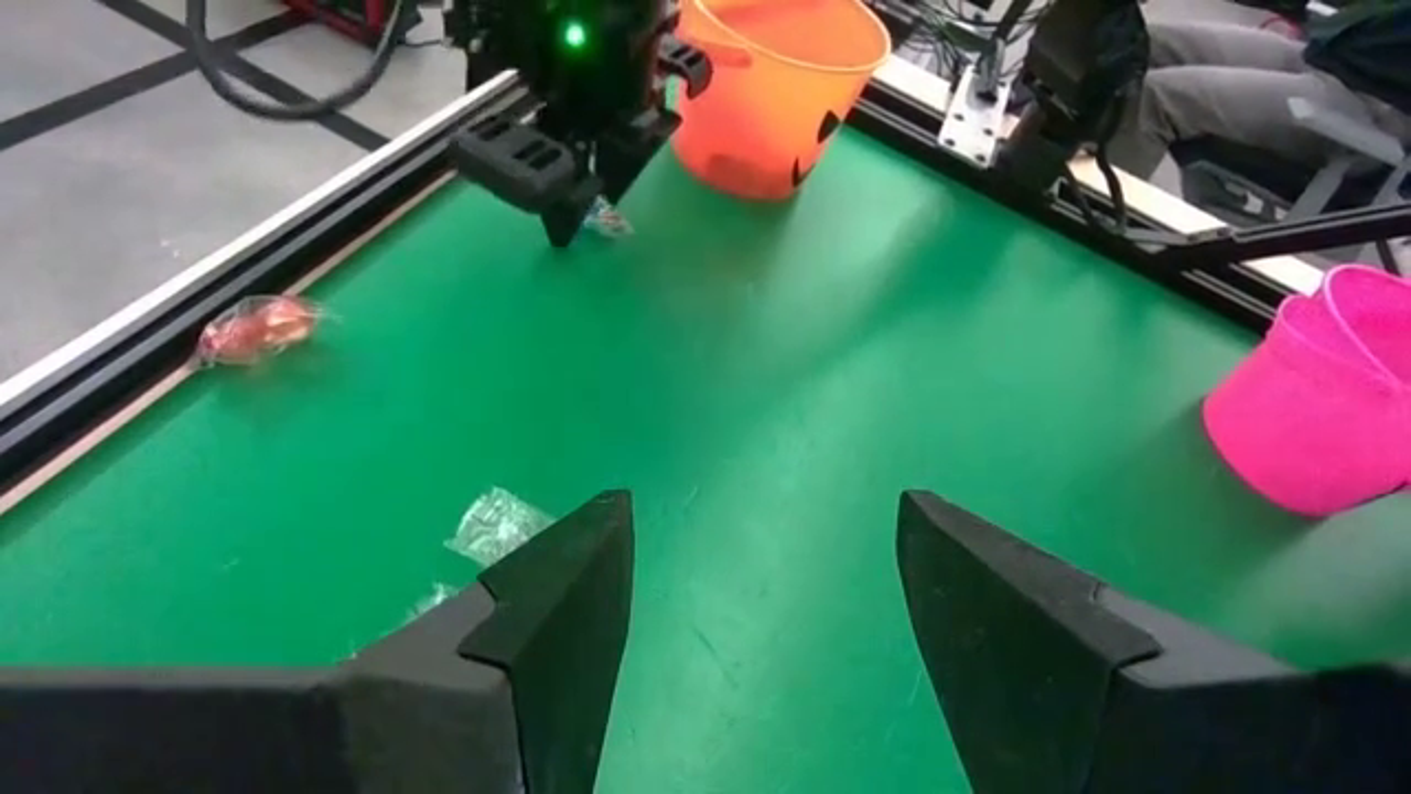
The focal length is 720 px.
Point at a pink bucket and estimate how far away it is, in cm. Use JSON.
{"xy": [1310, 404], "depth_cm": 44.5}
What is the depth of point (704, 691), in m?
0.311
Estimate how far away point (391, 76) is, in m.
1.862
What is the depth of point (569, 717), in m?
0.074
